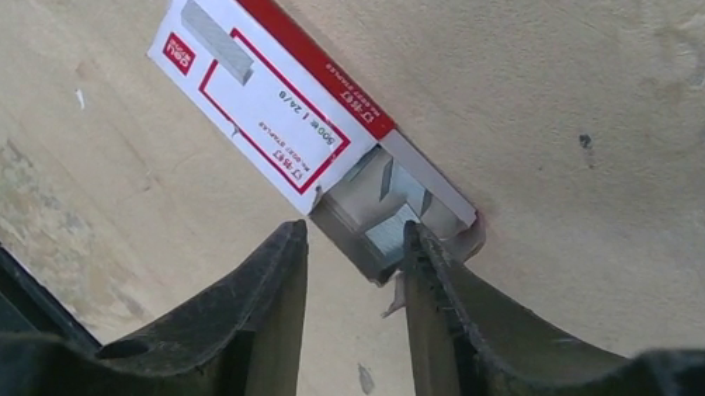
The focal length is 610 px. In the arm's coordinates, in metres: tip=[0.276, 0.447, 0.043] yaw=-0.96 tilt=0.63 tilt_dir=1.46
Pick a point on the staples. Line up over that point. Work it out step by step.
Staples: pixel (406, 186)
Going straight down, the gripper lands at: (402, 214)
Offset right in the image ≈ 0.002 m
Offset up in the image ≈ 0.010 m
Image right, in the arm's axes = (cos(yaw), sin(yaw)) = (cos(-0.96), sin(-0.96)) = (0.574, -0.819)
Image up, in the arm's axes = (-sin(yaw), cos(yaw)) = (0.819, 0.574)
Move = offset right · image right + offset up · image up = 0.002 · (0.574, -0.819) + 0.010 · (0.819, 0.574) = (0.009, 0.004) m
Target = tip + move = (0.276, 0.447) + (0.009, 0.004) = (0.285, 0.451) m
Length of the move = √(0.009² + 0.004²) = 0.010 m
Lined up already (within 0.02 m)? 0.010 < 0.02, so yes
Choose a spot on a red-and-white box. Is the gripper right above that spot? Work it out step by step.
Red-and-white box: pixel (264, 89)
Going straight down, the gripper lands at: (402, 214)
Offset right in the image ≈ -0.035 m
Offset up in the image ≈ 0.035 m
Image right, in the arm's axes = (cos(yaw), sin(yaw)) = (cos(-0.96), sin(-0.96)) = (0.574, -0.819)
Image up, in the arm's axes = (-sin(yaw), cos(yaw)) = (0.819, 0.574)
Move = offset right · image right + offset up · image up = -0.035 · (0.574, -0.819) + 0.035 · (0.819, 0.574) = (0.009, 0.049) m
Target = tip + move = (0.276, 0.447) + (0.009, 0.049) = (0.285, 0.496) m
Length of the move = √(0.009² + 0.049²) = 0.050 m
Lined up (within 0.02 m)? 0.050 ≥ 0.02, so no
